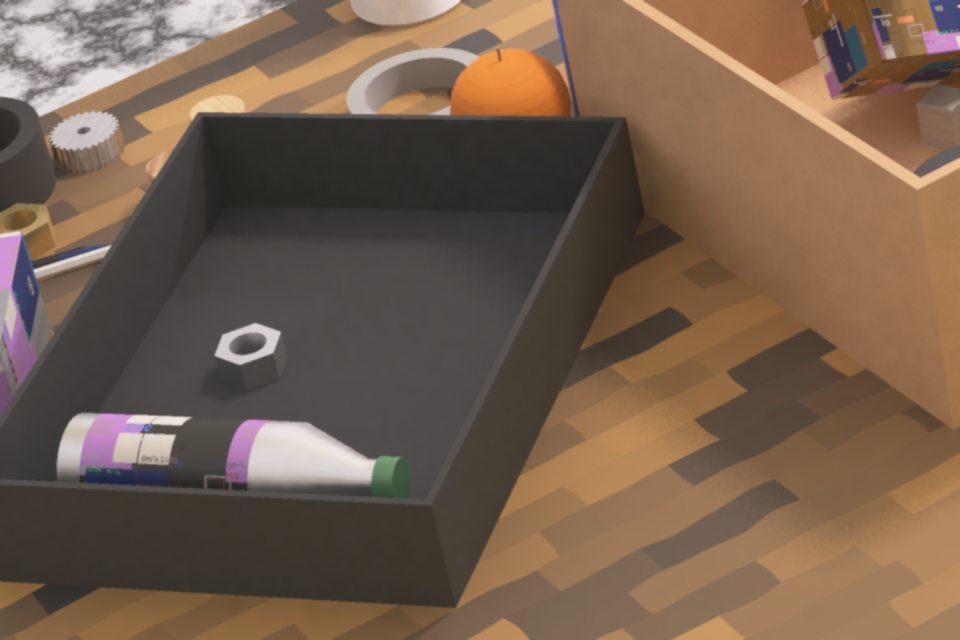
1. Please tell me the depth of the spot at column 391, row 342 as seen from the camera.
2.55 m
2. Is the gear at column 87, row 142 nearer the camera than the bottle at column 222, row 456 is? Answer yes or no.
No
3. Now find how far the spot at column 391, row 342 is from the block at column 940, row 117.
0.38 m
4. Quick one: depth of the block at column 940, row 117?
2.60 m
